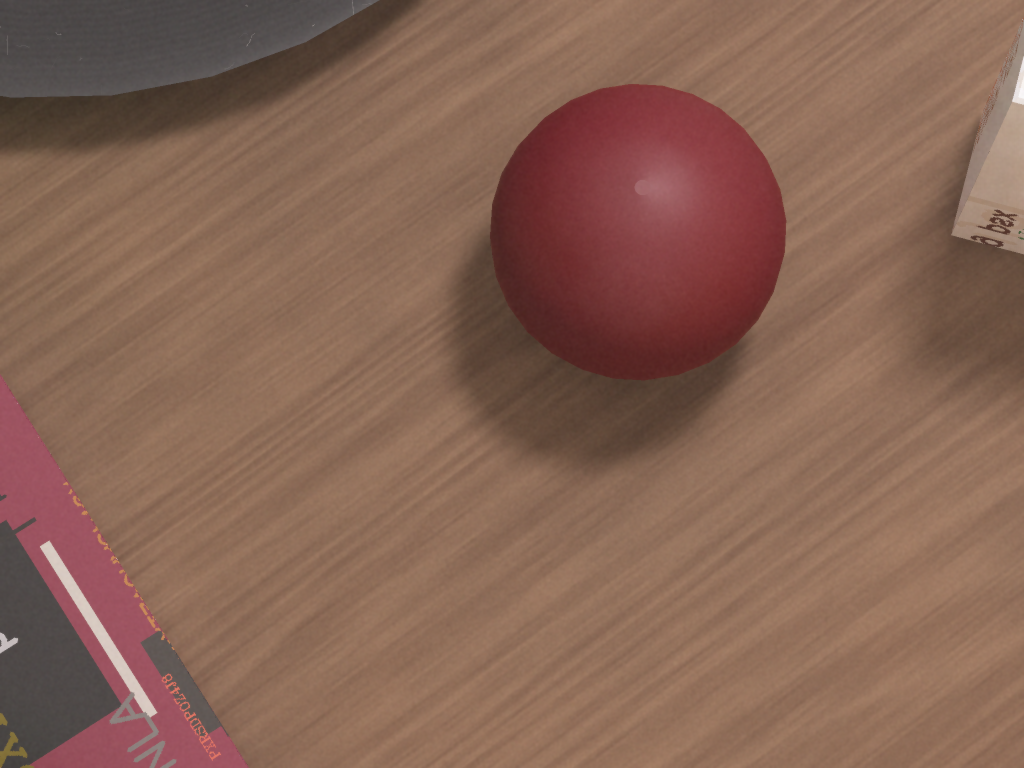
Less than 30cm between the lens and the surface at (30, 513)? (yes/no) Answer: No.
distance camera the ball at pixel (637, 232) Answer: 54.9cm or so.
Can you measure the surface at (604, 293) to the ball at pixel (637, 232)? Answer: Approximately 1.3cm.
